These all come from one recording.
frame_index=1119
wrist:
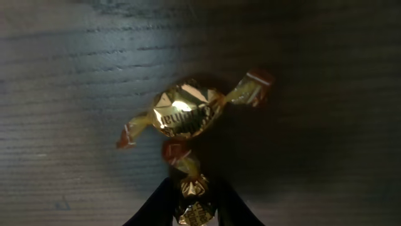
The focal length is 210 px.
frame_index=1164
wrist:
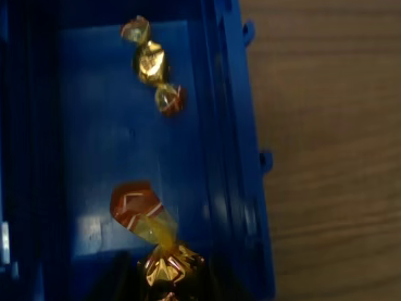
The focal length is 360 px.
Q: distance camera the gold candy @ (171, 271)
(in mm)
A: 87
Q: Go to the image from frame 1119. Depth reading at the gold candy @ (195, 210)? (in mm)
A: 85
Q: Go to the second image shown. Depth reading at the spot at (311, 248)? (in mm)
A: 218
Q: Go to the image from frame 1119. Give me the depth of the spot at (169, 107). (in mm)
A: 72
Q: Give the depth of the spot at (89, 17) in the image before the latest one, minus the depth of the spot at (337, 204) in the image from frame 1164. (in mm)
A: -150
